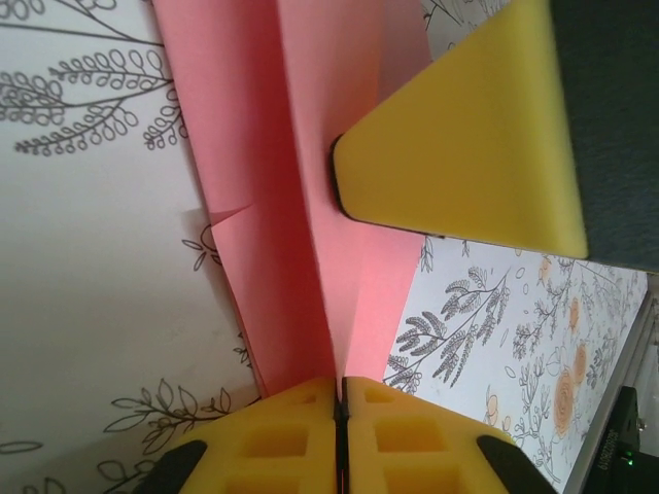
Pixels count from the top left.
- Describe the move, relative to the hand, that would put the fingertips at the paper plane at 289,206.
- 1.1 cm left / 4.2 cm up / 1.2 cm forward.
